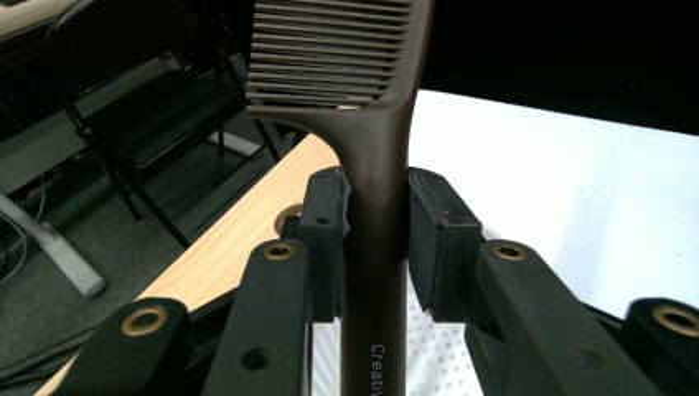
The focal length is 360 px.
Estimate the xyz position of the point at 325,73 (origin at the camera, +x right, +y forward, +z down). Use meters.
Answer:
(-0.007, 0.100, -0.035)

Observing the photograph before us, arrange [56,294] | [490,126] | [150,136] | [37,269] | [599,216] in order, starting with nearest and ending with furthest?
[599,216] < [490,126] < [150,136] < [56,294] < [37,269]

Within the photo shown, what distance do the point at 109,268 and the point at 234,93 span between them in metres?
0.74

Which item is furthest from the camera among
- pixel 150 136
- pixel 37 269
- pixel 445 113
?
pixel 37 269

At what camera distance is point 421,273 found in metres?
0.09

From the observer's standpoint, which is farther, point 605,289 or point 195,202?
point 195,202

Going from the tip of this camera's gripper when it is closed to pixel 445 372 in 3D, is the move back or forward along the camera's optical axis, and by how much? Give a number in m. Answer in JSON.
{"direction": "forward", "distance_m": 0.125}

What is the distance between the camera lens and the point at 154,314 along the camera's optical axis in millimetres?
63

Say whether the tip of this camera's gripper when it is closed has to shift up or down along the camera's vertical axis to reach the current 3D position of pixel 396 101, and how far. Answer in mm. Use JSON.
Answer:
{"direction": "up", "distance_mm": 29}

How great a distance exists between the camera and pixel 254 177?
1410mm

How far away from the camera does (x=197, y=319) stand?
0.07m

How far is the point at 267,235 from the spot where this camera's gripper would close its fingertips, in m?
0.28

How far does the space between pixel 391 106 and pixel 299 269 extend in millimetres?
54

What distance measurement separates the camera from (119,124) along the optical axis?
100.0cm

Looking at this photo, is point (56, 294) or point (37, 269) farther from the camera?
point (37, 269)

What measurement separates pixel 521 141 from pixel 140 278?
121.1 cm

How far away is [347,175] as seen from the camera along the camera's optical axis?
0.10 m

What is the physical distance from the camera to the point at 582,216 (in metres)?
0.31

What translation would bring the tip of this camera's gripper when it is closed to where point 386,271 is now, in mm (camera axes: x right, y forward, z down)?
(0, -12, 18)

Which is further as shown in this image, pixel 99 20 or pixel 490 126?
pixel 99 20

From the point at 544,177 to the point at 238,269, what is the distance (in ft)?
1.03

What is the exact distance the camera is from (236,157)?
1.51 m

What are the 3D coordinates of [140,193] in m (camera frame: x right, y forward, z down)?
(-0.561, 0.956, -0.012)

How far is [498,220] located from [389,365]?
25.3cm

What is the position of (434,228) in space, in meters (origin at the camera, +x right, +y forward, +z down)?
(0.019, 0.080, 0.007)

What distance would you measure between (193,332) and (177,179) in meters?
1.56

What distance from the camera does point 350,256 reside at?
0.10m
